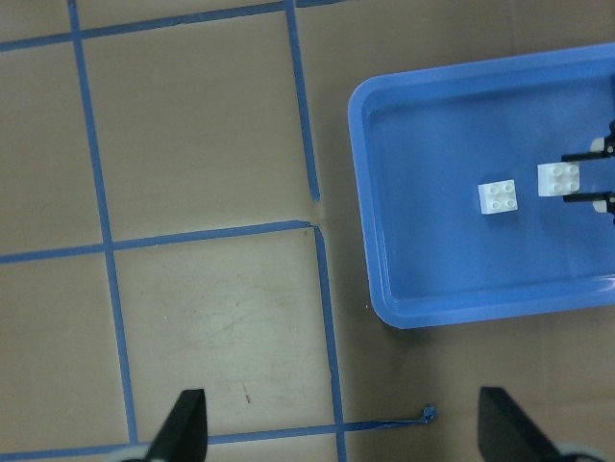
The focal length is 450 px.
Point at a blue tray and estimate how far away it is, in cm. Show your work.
Location: (438, 132)
Endpoints: (479, 62), (511, 316)
Size in pixels = √((511 − 479)² + (316 − 62)²) = 256 px
Actual size ≈ 26.6 cm
Distance from the camera = focal length × actual size / size in pixels = 450 × 26.6 / 256 = 46.8 cm
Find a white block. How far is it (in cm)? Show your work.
Location: (498, 197)
Endpoints: (479, 199), (515, 194)
Size in pixels = √((515 − 479)² + (199 − 194)²) = 36 px
Actual size ≈ 3.7 cm
Distance from the camera = focal length × actual size / size in pixels = 450 × 3.7 / 36 = 46.2 cm
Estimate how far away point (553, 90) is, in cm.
48.7
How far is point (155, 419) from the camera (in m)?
0.52
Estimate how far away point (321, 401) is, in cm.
51.4
